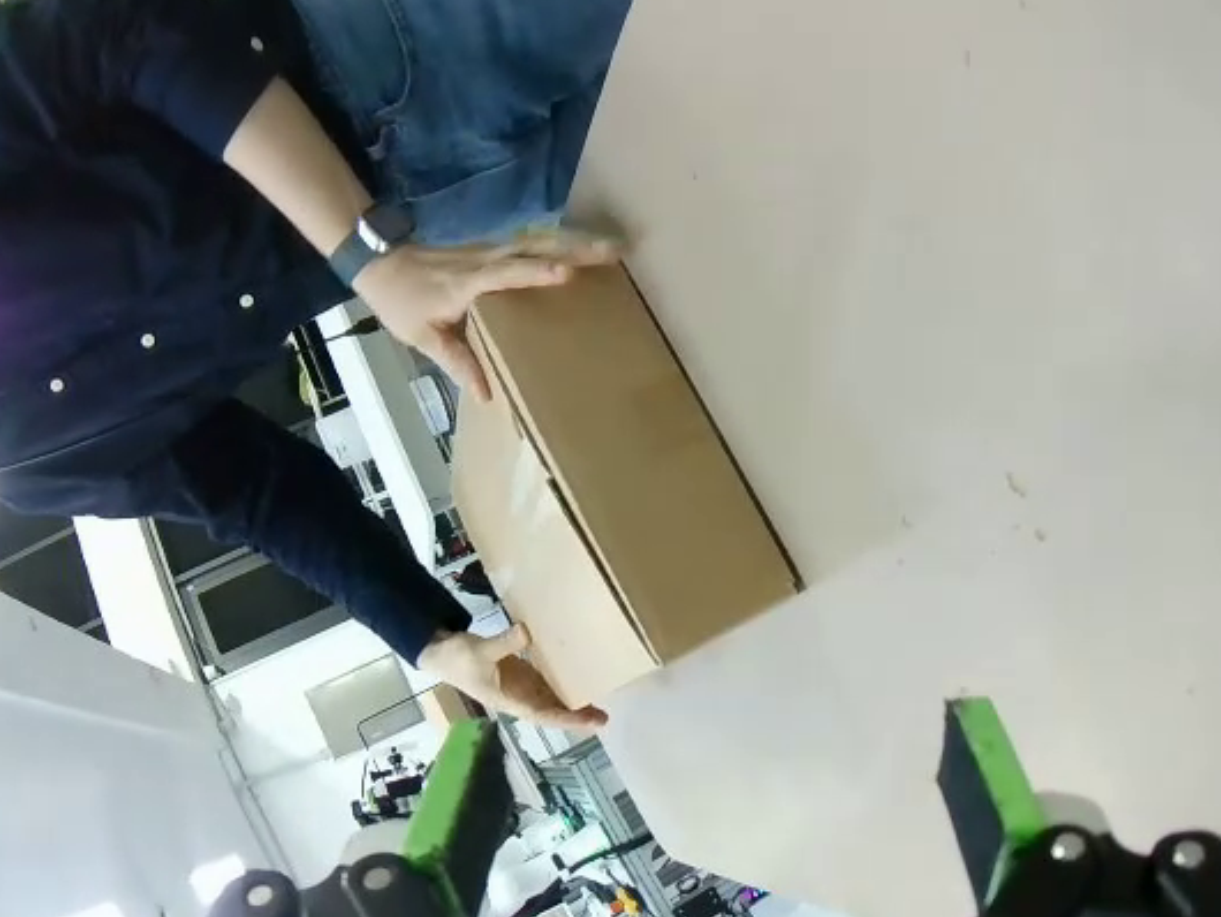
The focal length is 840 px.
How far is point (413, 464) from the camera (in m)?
1.84
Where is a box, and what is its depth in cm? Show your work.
Position in the image: (620, 533)
Endpoints: (487, 295), (684, 653)
Apparent span = √((684 - 487)² + (653 - 295)²) = 409 px
Actual span ≈ 23.9 cm
Depth = focal length × actual span / apparent span = 840 × 23.9 / 409 = 49.1 cm
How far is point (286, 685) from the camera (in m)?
5.50
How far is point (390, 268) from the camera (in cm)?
50.2
